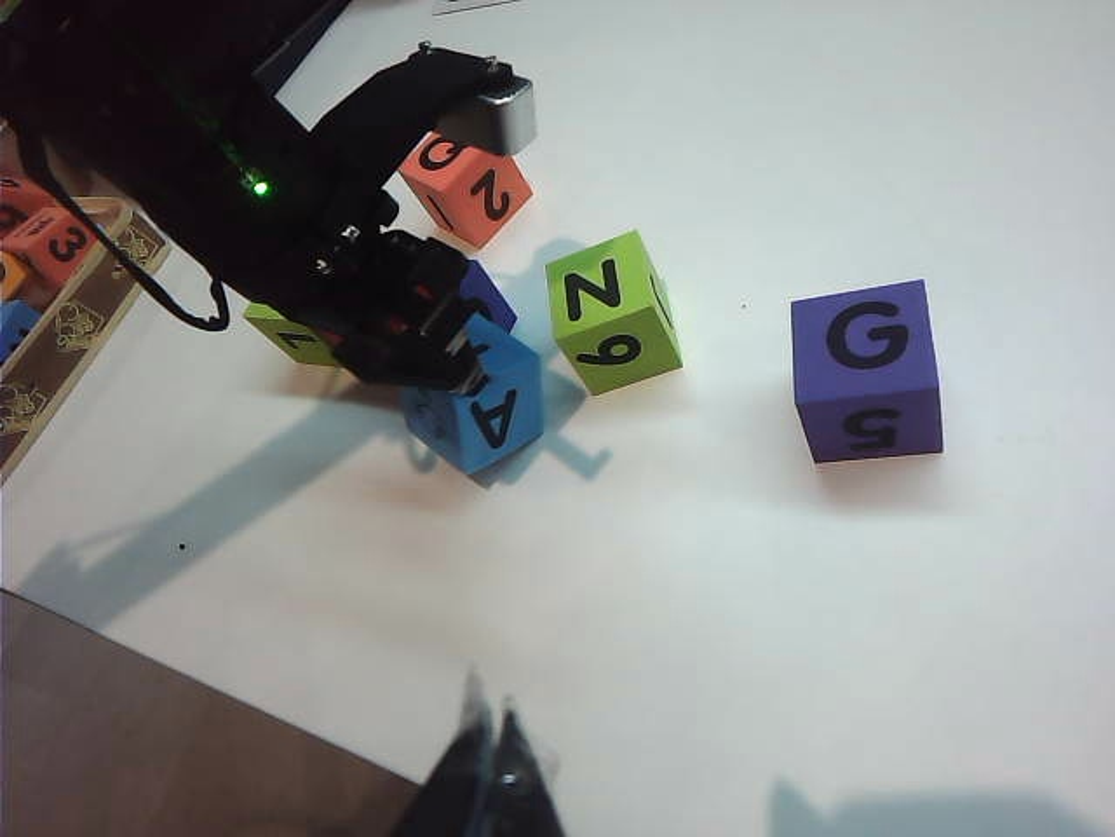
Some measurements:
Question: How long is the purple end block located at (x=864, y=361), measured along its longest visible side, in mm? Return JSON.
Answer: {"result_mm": 69}

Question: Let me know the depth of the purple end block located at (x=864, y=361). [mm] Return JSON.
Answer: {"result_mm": 300}

